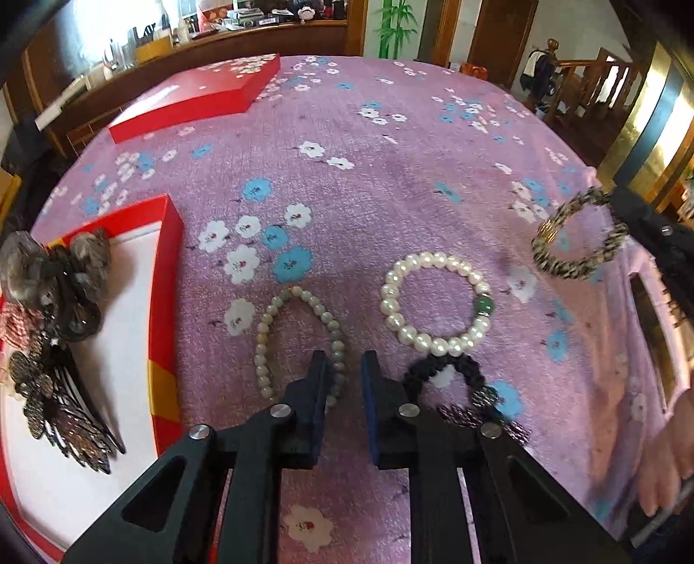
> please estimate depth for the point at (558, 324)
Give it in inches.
5.7
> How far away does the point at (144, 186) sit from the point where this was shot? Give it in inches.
7.6
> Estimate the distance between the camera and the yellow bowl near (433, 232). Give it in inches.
yellow bowl not found
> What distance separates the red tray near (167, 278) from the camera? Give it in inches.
5.2
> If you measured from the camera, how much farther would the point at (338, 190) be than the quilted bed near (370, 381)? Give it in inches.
not in this picture
